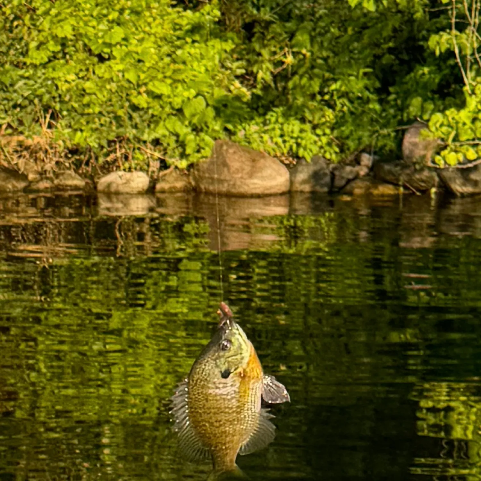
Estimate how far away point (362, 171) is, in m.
21.219
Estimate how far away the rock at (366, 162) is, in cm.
2139.1
